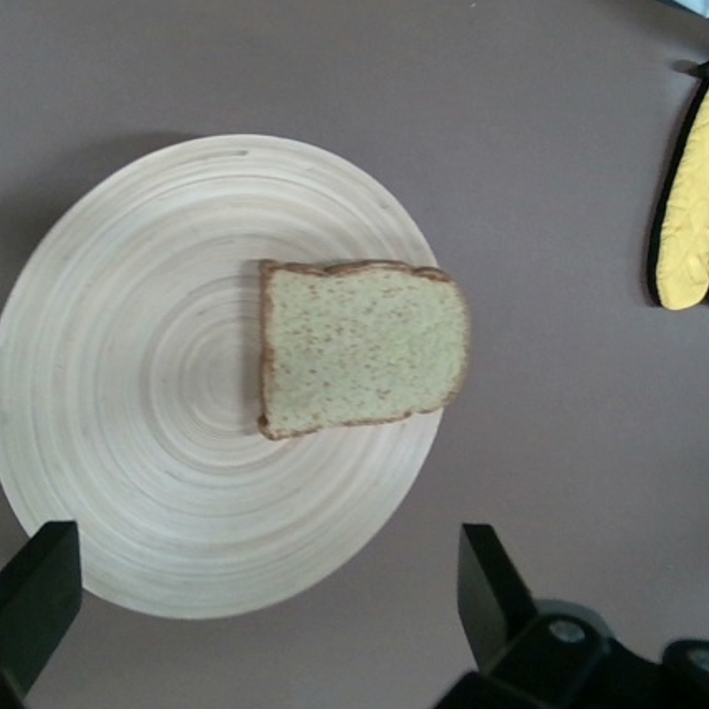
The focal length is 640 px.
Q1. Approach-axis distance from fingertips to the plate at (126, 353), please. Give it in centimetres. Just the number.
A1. 21.6

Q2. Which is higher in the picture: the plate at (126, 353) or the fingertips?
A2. the plate at (126, 353)

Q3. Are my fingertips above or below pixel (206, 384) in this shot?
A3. below

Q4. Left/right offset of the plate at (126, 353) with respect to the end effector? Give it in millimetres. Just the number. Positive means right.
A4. -98

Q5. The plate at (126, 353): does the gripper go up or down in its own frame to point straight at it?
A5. up

